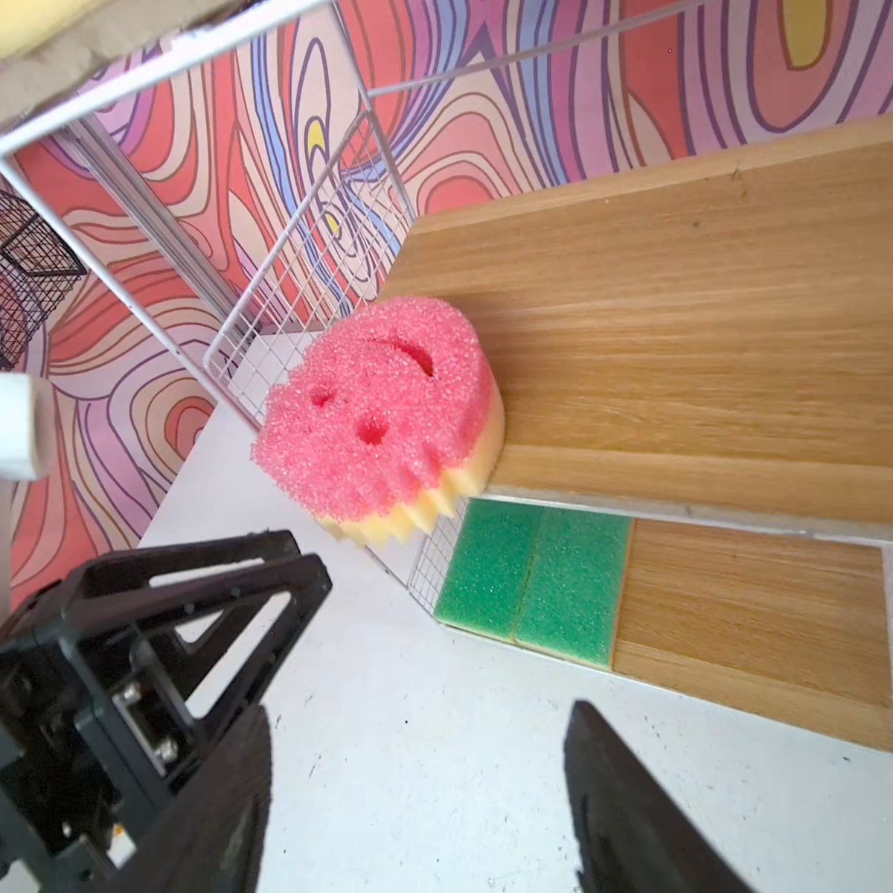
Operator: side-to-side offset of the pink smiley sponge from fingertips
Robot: 1.5 cm to the left
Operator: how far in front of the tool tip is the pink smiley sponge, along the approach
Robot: About 12.4 cm
